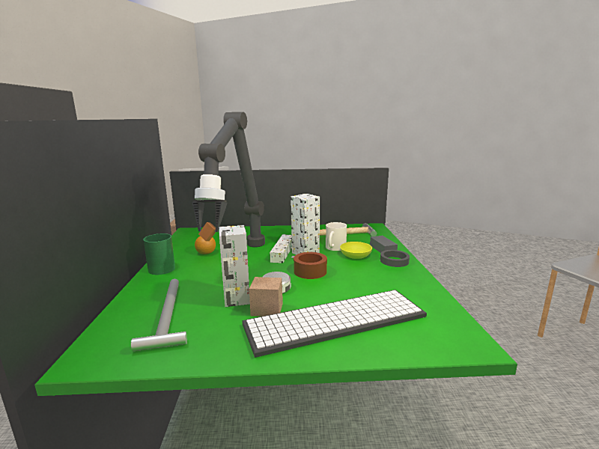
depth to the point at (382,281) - 105.8 cm
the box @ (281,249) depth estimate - 121.6 cm
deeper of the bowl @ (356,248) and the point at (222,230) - the bowl @ (356,248)
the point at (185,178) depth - 152.7 cm
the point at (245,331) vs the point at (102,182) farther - the point at (102,182)
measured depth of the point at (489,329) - 215.8 cm
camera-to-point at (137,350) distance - 74.9 cm
